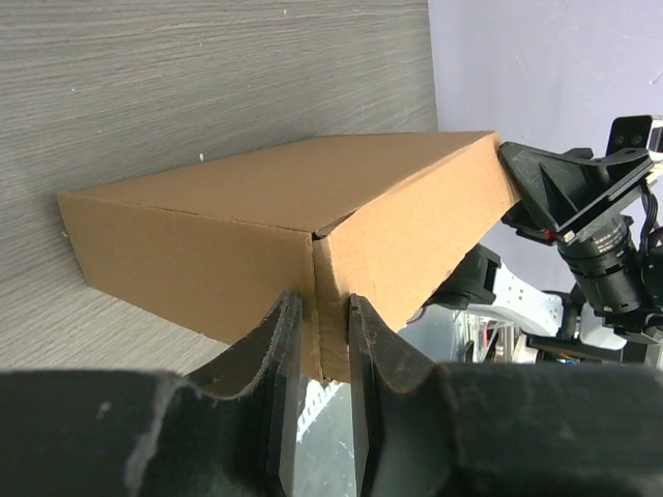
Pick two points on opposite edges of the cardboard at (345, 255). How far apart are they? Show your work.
Real size: about 23.2 cm
Edges: (131, 303), (495, 223)
Size in the image = sqrt((495 - 131)^2 + (303 - 223)^2) = 373 px
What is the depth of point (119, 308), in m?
0.27
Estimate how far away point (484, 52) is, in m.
0.67
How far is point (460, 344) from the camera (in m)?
0.93
